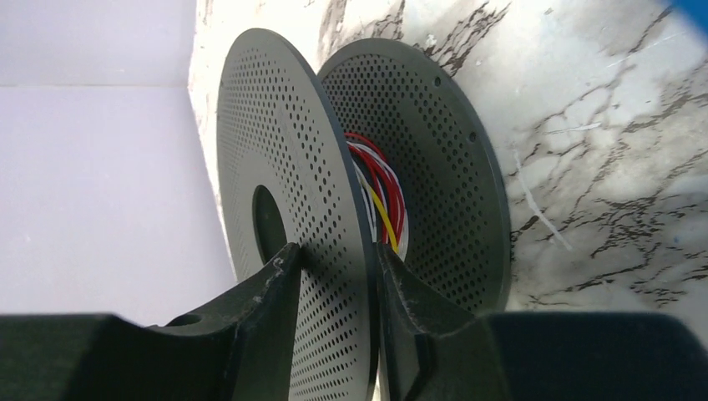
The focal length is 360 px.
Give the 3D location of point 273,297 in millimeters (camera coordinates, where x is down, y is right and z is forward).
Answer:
(23, -21, 90)

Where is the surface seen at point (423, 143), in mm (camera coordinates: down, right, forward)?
(-28, 31, 167)

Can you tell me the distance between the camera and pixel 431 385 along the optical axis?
47 mm

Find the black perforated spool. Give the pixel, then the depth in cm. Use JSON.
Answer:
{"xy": [285, 159], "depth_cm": 14.8}

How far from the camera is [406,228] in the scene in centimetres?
18.6

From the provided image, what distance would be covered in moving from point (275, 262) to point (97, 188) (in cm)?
60.1

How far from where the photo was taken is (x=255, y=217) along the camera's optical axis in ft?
0.68

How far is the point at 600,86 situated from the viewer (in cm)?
10.8

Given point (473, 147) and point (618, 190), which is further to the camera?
point (473, 147)

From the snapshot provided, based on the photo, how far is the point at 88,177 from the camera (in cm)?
57.2

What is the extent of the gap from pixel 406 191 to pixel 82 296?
1.851 feet

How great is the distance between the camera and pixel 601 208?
0.11m

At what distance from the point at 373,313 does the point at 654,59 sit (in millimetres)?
106

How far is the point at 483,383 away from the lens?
0.03 metres

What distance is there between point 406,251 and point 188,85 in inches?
23.34

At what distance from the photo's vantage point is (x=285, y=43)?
0.13 meters

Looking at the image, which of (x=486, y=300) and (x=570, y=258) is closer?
(x=570, y=258)

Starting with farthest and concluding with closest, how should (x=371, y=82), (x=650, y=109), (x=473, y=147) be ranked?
1. (x=371, y=82)
2. (x=473, y=147)
3. (x=650, y=109)
